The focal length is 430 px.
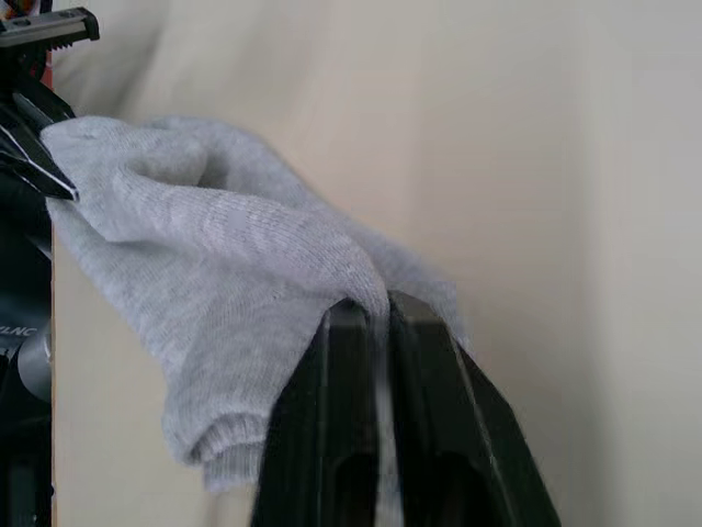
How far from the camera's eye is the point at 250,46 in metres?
0.233

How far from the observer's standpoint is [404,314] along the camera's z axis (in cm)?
7.9

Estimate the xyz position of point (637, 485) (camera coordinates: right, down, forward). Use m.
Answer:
(0.067, 0.053, 0.100)

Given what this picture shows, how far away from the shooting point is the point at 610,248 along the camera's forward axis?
4.77 inches

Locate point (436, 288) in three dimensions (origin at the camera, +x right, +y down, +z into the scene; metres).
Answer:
(0.023, 0.008, 0.118)

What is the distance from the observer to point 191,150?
0.167m

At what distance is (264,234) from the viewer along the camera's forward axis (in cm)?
10.4

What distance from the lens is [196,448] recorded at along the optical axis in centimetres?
9.6

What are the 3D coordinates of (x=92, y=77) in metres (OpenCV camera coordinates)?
(-0.180, -0.127, 0.297)

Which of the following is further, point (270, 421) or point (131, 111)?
point (131, 111)

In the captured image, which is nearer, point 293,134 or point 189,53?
point 293,134

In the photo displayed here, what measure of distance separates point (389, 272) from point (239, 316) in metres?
0.041

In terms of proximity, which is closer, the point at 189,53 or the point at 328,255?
the point at 328,255

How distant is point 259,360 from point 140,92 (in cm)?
24.0

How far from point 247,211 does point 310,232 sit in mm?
20

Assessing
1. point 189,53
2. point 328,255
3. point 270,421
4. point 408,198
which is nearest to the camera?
point 270,421

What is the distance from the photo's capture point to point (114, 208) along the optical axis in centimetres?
14.7

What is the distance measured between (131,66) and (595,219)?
29.3 centimetres

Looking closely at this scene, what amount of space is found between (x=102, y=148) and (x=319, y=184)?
0.082m

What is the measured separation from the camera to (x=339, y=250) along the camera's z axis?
3.72 inches

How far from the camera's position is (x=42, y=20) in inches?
8.40

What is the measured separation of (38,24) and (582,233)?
25.9 cm

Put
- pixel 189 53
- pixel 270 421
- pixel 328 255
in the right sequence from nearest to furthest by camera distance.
pixel 270 421 → pixel 328 255 → pixel 189 53
